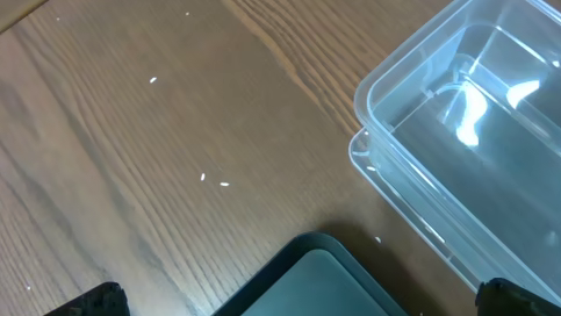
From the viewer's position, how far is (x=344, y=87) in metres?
0.34

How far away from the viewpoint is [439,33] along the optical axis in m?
0.24

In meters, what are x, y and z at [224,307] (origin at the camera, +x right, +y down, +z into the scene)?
(-0.043, 0.116, 0.293)

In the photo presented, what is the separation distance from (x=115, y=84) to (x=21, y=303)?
21.4 centimetres

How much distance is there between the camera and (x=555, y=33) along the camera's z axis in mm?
227

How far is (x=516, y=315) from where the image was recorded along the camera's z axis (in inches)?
2.81

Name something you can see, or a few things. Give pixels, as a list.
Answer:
- clear tub (506, 133)

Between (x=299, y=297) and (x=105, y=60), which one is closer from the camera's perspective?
(x=299, y=297)

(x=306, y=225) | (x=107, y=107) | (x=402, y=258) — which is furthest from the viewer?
(x=107, y=107)

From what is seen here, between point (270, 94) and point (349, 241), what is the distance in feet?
0.49

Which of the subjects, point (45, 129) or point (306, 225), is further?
point (45, 129)

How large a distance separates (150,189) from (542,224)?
32.8 centimetres

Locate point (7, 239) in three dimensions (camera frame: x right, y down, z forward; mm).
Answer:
(-248, 75, 351)

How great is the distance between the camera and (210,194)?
0.33 metres

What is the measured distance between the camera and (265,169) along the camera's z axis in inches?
13.06

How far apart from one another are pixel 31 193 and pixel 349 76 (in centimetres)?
31.5

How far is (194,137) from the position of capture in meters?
0.35

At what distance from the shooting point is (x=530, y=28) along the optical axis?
0.24m
